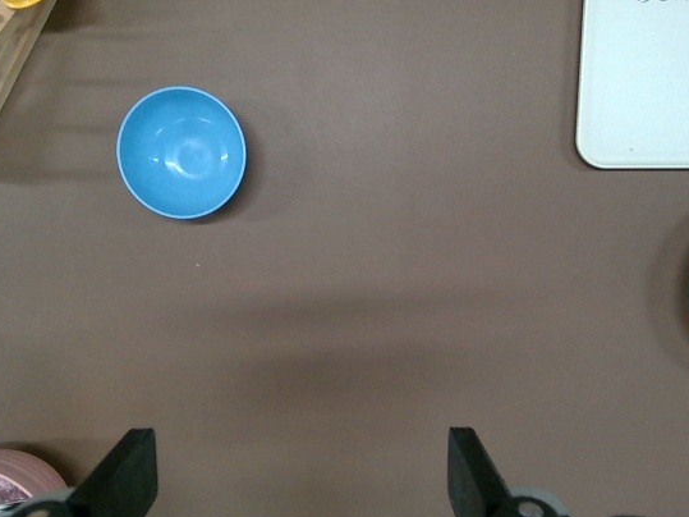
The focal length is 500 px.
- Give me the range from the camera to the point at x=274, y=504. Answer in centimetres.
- Its depth is about 61.1 centimetres.
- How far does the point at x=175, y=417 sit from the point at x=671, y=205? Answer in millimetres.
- approx 630 millimetres
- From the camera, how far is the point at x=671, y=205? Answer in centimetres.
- I'd estimate 56.5 centimetres.
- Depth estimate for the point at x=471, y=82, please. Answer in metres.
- Roughly 0.544 metres.
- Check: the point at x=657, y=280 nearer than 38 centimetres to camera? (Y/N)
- N
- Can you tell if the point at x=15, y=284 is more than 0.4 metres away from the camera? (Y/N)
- Y
